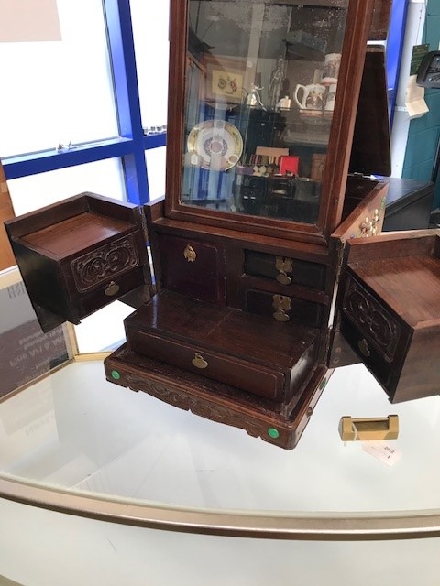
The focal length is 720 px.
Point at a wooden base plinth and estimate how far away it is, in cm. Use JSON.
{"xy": [219, 396], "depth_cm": 82.9}
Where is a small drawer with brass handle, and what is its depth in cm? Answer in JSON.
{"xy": [223, 344], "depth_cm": 83.3}
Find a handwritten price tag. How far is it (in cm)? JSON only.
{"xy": [382, 451], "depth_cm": 87.5}
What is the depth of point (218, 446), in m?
0.919
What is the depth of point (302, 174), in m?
0.842
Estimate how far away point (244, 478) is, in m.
0.867
